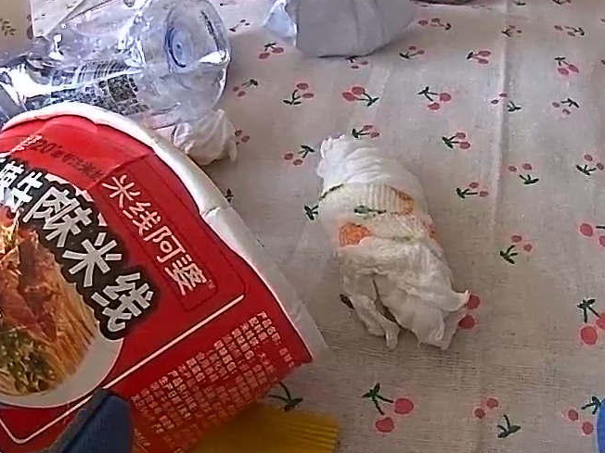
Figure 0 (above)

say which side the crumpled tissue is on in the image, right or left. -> right
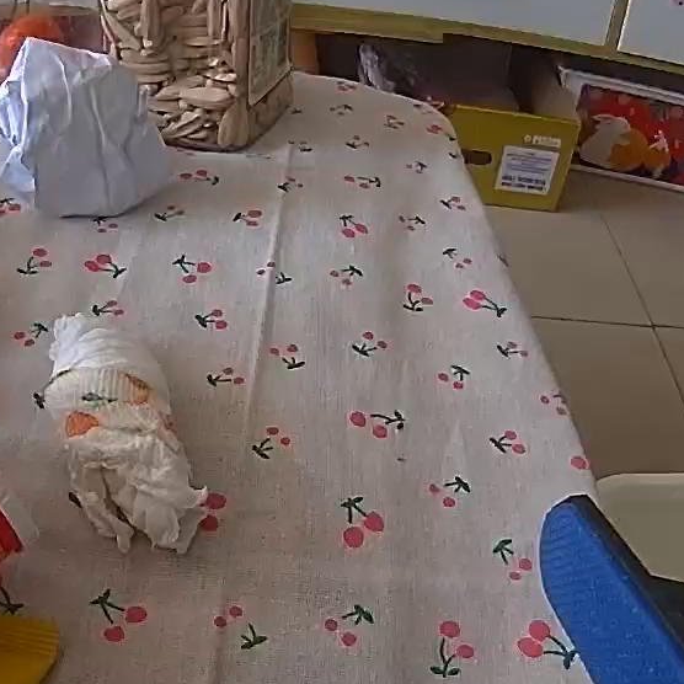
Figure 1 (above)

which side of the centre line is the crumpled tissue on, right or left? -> left
